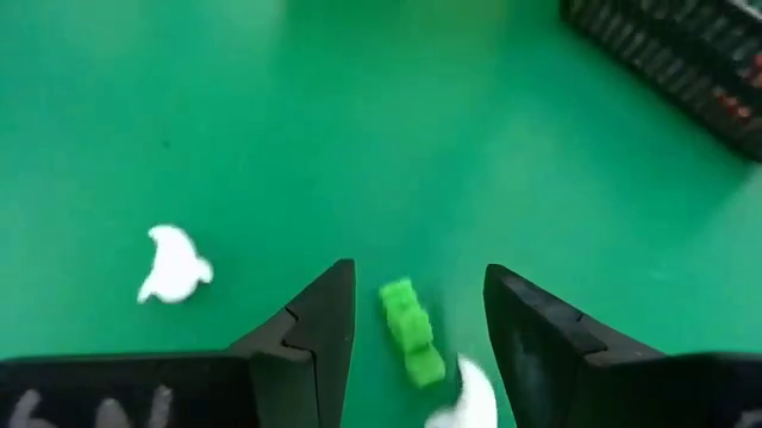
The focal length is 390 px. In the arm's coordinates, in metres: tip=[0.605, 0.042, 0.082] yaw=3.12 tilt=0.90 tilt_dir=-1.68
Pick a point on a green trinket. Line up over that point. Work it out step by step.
Green trinket: at (410, 331)
Spot straight below the gripper: (402, 316)
Offset right in the picture ≈ 0.003 m
Offset up in the picture ≈ -0.006 m
Picture right, in the arm's axes = (cos(yaw), sin(yaw)) = (cos(3.12), sin(3.12)) = (-1.000, 0.022)
Picture up, in the arm's axes = (-sin(yaw), cos(yaw)) = (-0.022, -1.000)
Move = offset right × picture right + offset up × picture up = 0.003 × (-1.000, 0.022) + (-0.006) × (-0.022, -1.000) = (-0.003, 0.006) m
New position = tip + move = (0.605, 0.042) + (-0.003, 0.006) = (0.602, 0.048) m
Distance to move = √((-0.003)² + 0.006²) = 0.007 m
Lined up before the move (within 0.02 m)? 0.007 < 0.02, so yes
